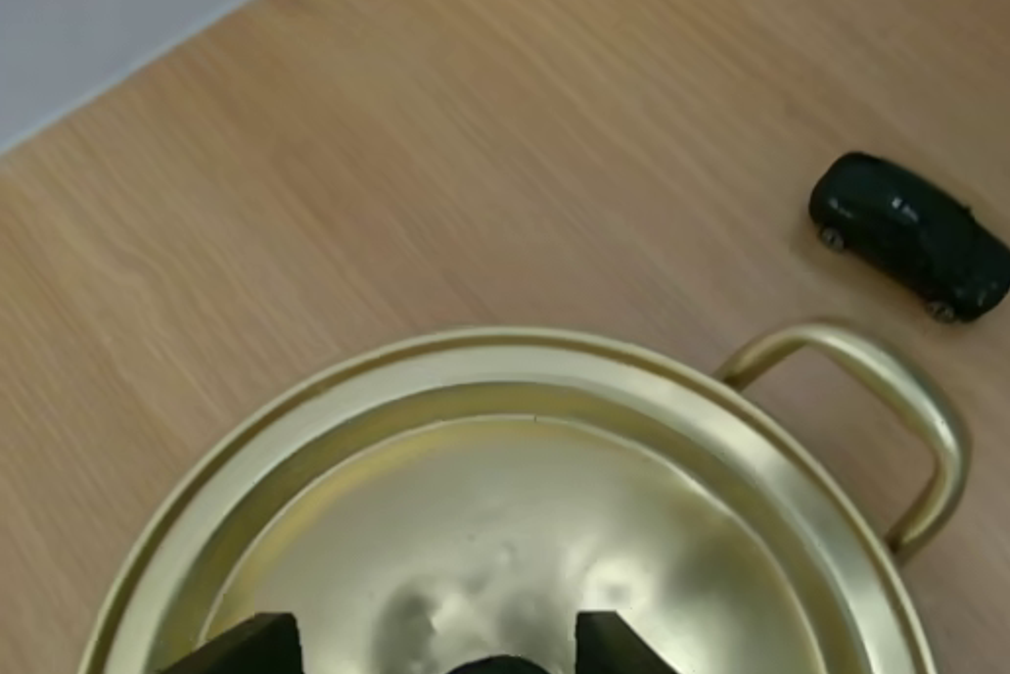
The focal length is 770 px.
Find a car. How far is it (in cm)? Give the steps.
Location: (913, 232)
Edge pixels: (822, 175), (1002, 296)
Span in the image = sqrt((1002 - 822)^2 + (296 - 175)^2) = 217 px
Actual span: about 6.7 cm
Depth = focal length * actual span / span in the image = 770 * 6.7 / 217 = 23.8 cm
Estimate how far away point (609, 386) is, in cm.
17.0
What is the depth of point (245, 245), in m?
0.272
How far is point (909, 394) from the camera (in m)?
0.143
